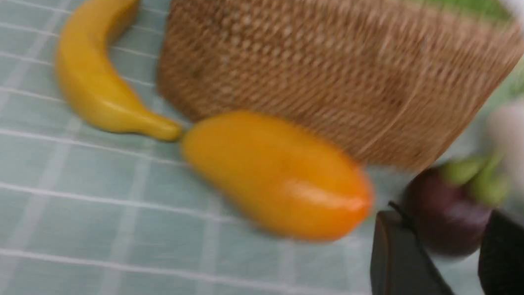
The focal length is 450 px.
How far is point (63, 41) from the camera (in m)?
0.320
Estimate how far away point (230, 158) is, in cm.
25.8
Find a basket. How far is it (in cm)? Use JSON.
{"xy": [301, 43], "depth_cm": 27.2}
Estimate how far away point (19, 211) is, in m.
0.236
